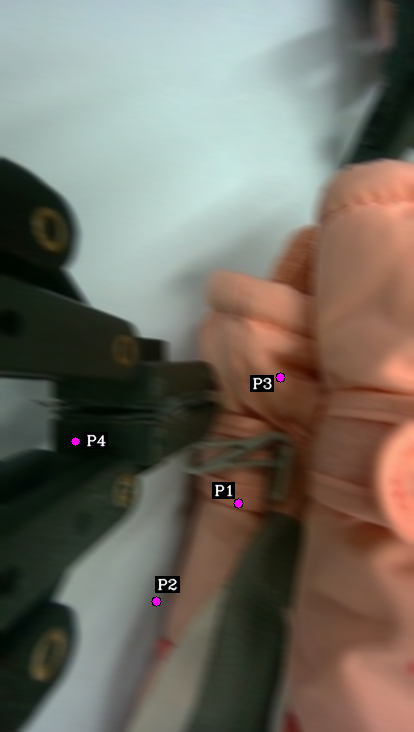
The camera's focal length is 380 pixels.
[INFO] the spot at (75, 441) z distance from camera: 8 cm
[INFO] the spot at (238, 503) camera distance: 11 cm
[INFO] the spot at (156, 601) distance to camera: 12 cm
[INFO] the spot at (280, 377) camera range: 10 cm
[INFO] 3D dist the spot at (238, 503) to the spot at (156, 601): 4 cm
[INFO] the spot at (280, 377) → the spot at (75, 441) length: 6 cm
